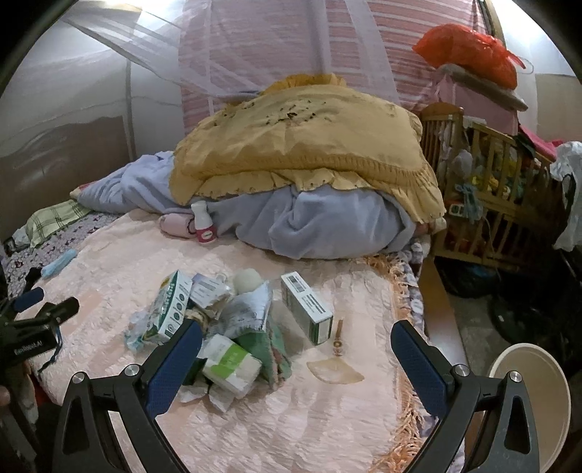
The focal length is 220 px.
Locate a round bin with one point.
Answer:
(535, 396)

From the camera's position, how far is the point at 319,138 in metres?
0.378

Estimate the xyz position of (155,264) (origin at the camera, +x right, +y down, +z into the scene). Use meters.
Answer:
(-0.337, 0.017, 0.476)

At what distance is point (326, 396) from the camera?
217mm

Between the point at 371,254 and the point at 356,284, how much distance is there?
8.1cm

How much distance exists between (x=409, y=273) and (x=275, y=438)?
0.329 m

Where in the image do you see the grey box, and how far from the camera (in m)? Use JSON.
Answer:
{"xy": [307, 309], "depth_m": 0.280}

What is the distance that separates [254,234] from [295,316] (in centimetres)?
21.6

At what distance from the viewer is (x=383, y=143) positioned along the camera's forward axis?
0.360 m

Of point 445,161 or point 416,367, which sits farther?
point 445,161

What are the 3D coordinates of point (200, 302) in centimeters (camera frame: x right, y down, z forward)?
(-13.0, 6.3, 29.5)

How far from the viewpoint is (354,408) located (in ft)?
0.645

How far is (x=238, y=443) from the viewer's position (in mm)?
170

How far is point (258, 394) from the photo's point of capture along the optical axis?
228mm

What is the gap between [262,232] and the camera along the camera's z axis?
454 millimetres

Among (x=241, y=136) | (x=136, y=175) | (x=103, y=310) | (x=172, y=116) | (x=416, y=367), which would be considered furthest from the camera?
(x=172, y=116)

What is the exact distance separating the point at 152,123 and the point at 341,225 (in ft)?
6.800

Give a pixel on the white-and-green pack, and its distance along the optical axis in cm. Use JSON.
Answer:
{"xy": [232, 364], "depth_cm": 22.8}

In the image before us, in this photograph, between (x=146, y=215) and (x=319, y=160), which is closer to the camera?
(x=319, y=160)

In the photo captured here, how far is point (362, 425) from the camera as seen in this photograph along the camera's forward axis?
0.579 feet
